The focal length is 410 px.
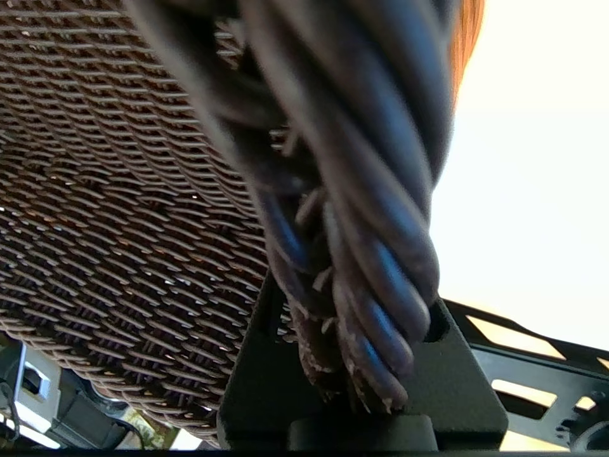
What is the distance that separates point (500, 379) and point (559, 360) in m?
0.05

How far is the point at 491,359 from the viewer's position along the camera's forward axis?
354 millimetres

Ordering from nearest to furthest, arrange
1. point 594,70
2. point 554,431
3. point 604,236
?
point 594,70 → point 604,236 → point 554,431

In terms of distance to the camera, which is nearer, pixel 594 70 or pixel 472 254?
pixel 594 70

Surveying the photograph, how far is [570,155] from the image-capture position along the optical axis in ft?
0.91

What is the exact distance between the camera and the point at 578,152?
274 millimetres

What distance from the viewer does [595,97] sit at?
0.25 m

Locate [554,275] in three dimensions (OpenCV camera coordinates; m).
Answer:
(0.194, 0.036, 0.319)

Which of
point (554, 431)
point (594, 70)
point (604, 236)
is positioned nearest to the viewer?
point (594, 70)

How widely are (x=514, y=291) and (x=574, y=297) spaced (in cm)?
4.2

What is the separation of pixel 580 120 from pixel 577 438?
0.29 m

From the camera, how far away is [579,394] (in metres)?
0.35

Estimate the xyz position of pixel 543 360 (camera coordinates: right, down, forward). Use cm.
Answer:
(19.7, 10.9, 33.9)

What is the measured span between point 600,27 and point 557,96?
0.04 m

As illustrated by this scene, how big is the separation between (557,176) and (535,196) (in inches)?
0.80

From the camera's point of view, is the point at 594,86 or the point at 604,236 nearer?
the point at 594,86

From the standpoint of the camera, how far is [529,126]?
0.27 metres

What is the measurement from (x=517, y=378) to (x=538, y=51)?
0.27 metres

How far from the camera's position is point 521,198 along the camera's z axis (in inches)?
11.90

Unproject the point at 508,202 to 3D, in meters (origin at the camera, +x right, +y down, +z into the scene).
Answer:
(0.152, -0.020, 0.306)

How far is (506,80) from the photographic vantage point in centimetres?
25.5

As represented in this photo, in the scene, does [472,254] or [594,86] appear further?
[472,254]

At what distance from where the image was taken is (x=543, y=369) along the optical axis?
1.128ft
